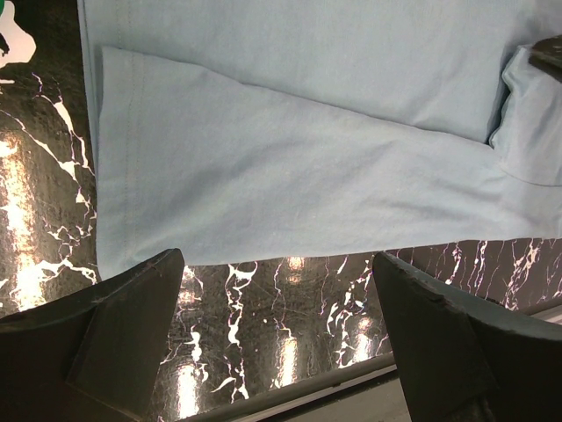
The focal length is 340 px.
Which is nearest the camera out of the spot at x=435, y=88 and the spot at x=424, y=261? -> spot at x=435, y=88
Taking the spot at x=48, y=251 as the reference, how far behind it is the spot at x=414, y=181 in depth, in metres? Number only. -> 0.13
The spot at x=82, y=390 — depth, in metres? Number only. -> 0.08
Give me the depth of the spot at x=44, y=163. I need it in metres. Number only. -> 0.20
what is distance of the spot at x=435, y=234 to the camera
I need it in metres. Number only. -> 0.38
